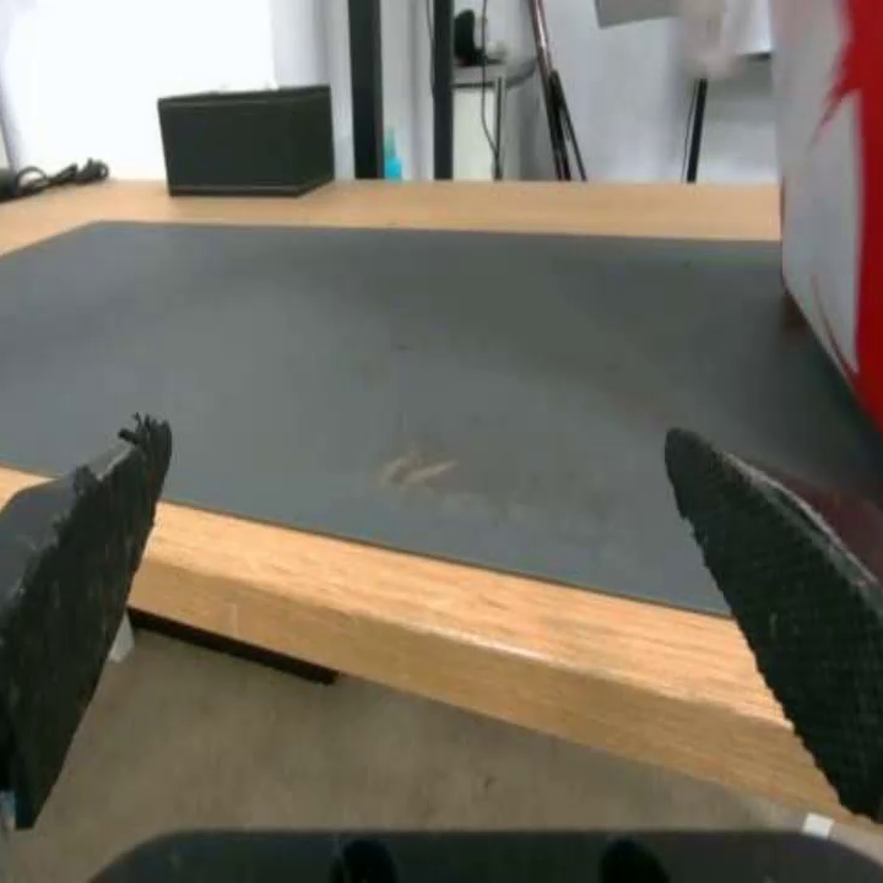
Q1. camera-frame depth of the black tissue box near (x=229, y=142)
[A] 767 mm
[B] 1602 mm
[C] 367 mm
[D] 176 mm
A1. A

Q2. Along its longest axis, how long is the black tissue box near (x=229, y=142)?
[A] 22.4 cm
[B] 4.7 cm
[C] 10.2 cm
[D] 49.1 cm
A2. A

